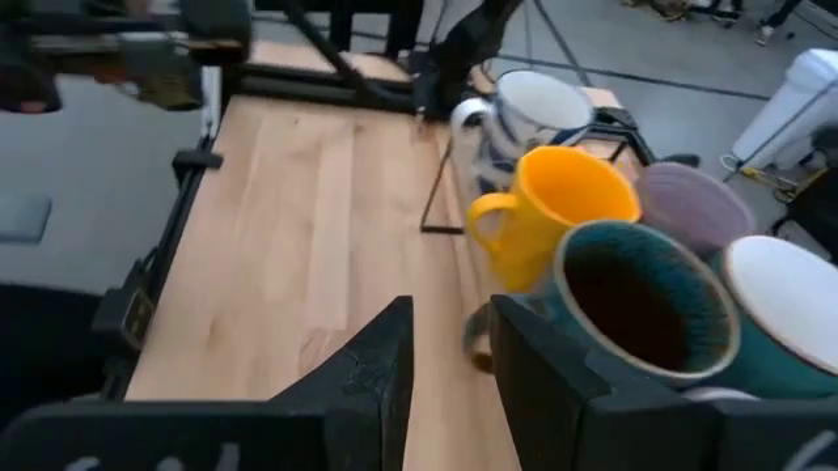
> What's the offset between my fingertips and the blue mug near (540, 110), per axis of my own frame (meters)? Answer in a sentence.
Seen from the gripper's frame, the fingertips reach the blue mug near (540, 110) by moving 0.087 metres to the right, 0.033 metres up and 0.255 metres forward.
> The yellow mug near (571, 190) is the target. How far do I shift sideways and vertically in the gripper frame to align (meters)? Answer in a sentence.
Aligning the claw with the yellow mug near (571, 190) in the gripper's own frame takes 0.111 metres to the right and 0.026 metres down.
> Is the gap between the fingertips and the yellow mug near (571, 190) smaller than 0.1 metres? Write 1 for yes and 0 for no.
0
